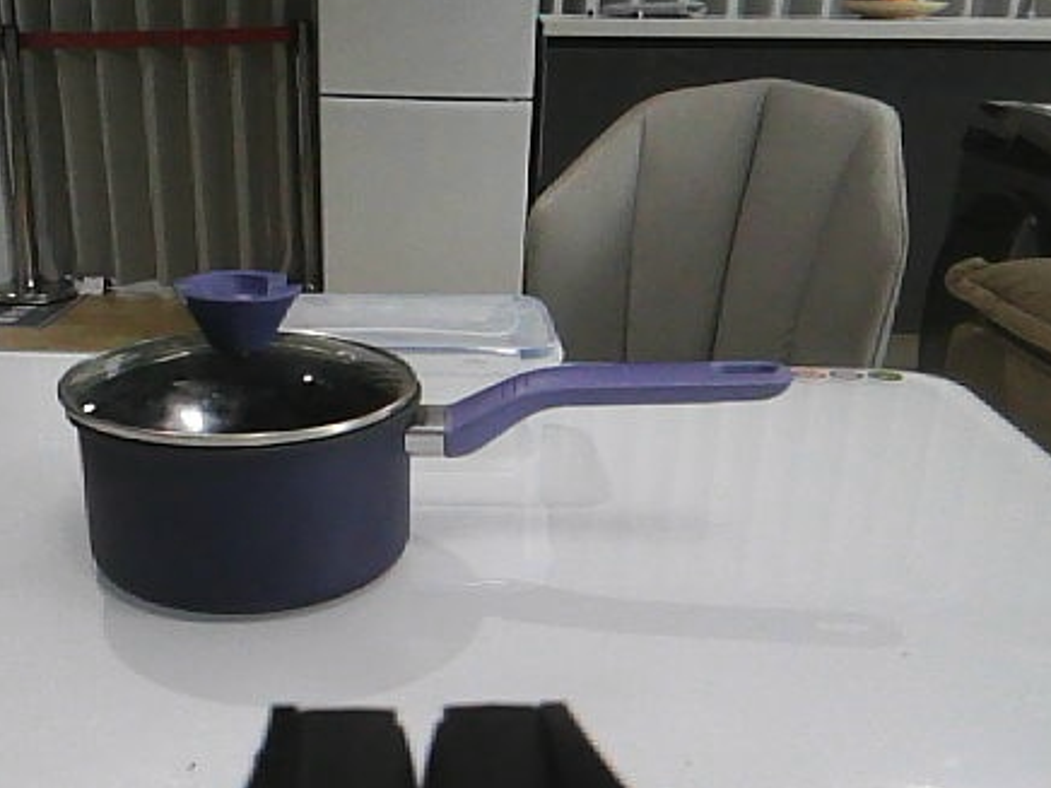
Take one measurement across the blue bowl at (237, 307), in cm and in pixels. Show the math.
True span ≈ 4.2 cm
Edges: (238, 271), (238, 355)
Span in pixels = 355 − 271 = 84 px
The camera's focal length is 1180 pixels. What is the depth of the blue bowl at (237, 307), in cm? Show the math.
Depth = focal length × true span / span in pixels = 1180 × 4.2 / 84 = 59.0 cm
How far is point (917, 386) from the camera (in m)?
0.88
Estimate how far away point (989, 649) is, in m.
0.52
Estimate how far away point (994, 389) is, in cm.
161.7
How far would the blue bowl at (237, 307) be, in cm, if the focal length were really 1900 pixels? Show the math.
Depth = focal length × true span / span in pixels = 1900 × 4.2 / 84 = 95.0 cm
